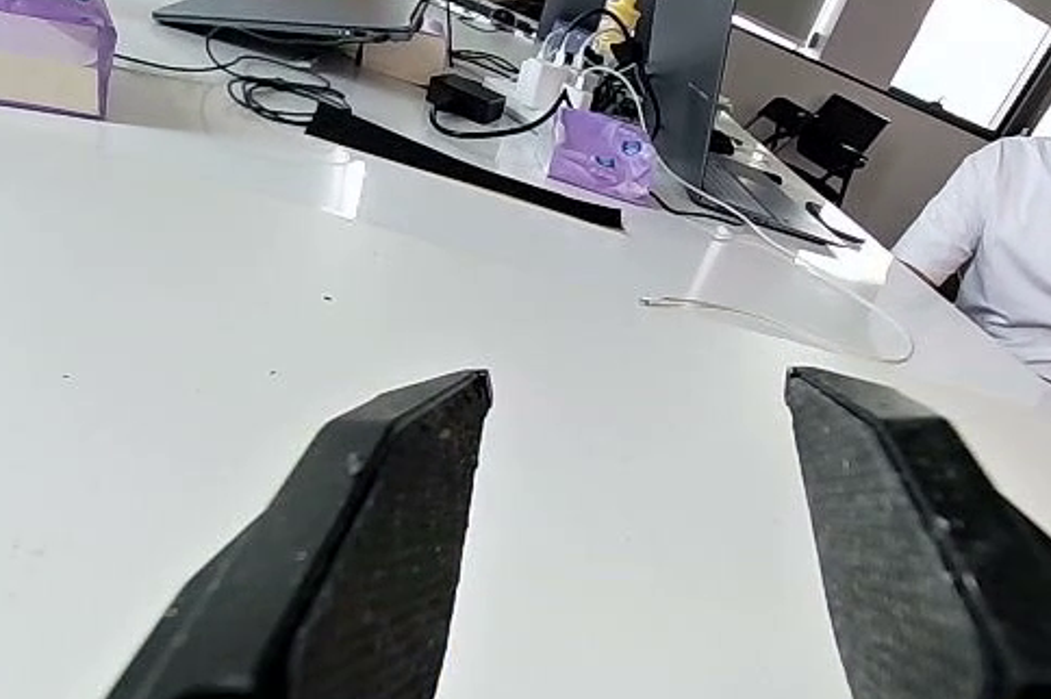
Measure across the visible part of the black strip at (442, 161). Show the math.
Physical size: about 28.5 cm
Edge pixels: (313, 118), (620, 220)
Apparent size = sqrt((620 - 313)^2 + (220 - 118)^2) = 324 px
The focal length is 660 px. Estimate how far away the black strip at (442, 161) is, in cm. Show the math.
Depth = focal length * physical size / apparent size = 660 * 28.5 / 324 = 58.1 cm
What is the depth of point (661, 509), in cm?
31.6
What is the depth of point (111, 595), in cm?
19.1
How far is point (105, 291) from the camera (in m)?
0.30
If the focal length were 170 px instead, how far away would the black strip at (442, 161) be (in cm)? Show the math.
Depth = focal length * physical size / apparent size = 170 * 28.5 / 324 = 15.0 cm
